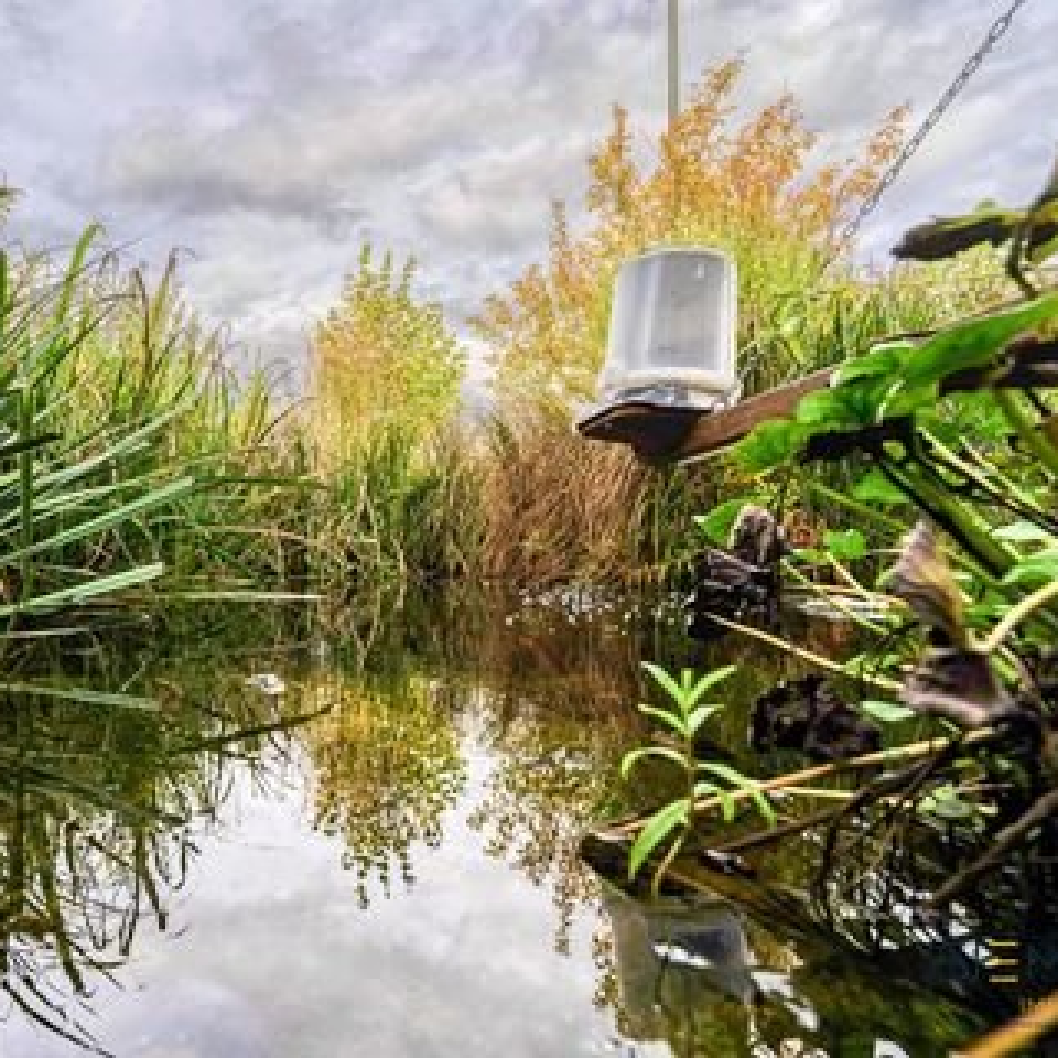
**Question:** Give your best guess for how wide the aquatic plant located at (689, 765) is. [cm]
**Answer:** 9.6 cm

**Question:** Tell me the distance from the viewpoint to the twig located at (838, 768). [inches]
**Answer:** 24.3 in

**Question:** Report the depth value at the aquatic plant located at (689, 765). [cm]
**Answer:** 64.6 cm

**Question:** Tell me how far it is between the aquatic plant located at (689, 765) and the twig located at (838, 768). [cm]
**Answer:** 8.2 cm

